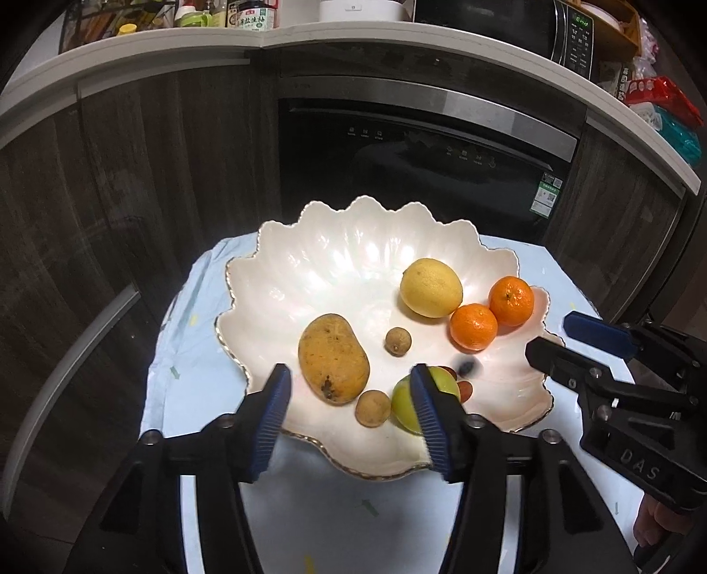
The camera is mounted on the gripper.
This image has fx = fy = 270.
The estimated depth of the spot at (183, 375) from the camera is 18.9cm.
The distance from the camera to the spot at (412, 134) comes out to 41.1cm.
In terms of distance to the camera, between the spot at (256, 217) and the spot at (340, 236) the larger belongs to the spot at (256, 217).
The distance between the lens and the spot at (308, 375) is 17.9cm.
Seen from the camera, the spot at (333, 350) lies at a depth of 18.5cm.
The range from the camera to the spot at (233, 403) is 18.5cm.
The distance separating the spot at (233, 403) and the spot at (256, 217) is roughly 53.2cm.
